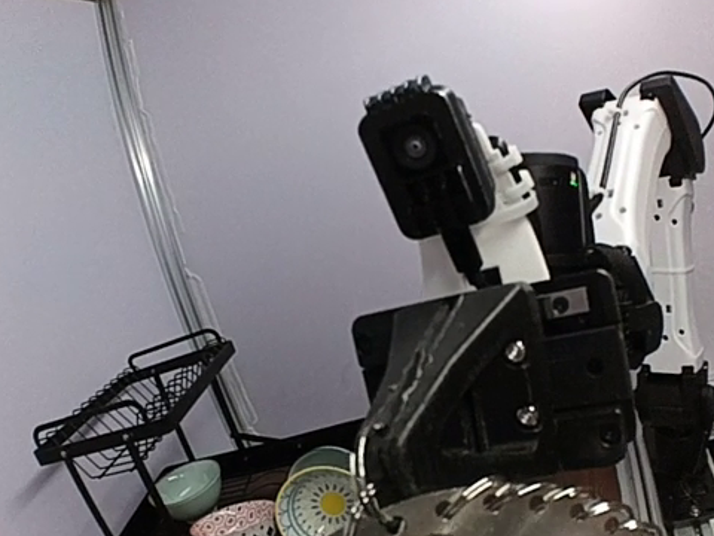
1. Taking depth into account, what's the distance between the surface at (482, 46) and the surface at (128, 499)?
Around 86.2 centimeters
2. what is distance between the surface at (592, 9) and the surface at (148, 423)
Around 74.8 centimeters
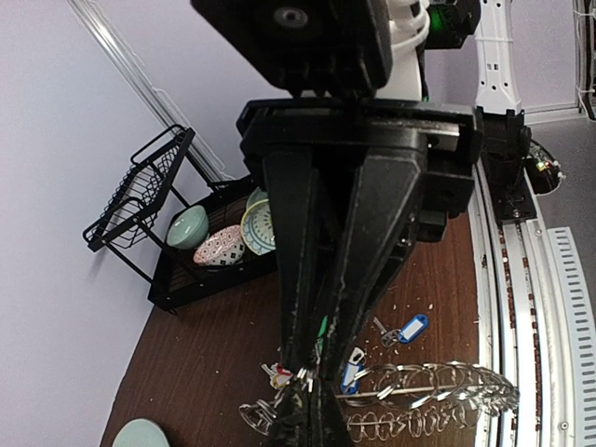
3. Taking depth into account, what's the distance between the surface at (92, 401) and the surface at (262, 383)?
Around 42.6 centimeters
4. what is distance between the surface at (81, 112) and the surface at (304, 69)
Around 77.3 centimeters
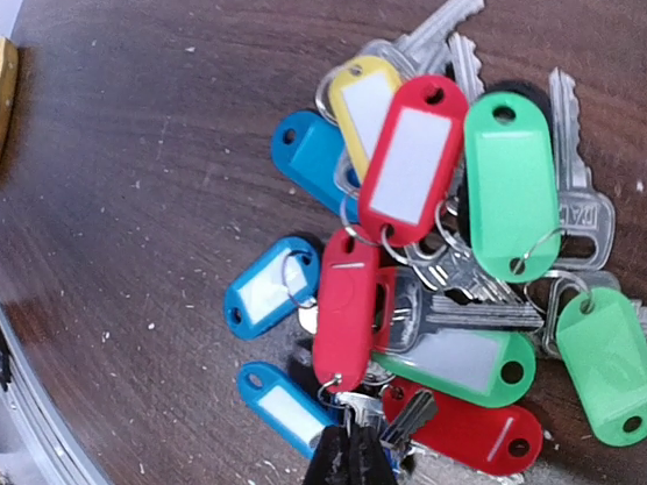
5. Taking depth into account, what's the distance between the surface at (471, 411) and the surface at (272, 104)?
Around 12.0 centimeters
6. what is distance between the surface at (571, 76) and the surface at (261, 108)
Around 10.4 centimeters
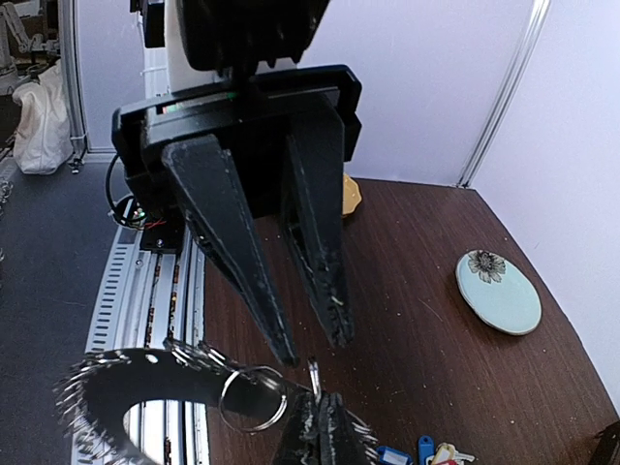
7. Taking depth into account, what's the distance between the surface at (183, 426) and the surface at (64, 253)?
Around 33.2 centimeters
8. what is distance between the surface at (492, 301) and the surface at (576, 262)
Around 23.9 centimeters
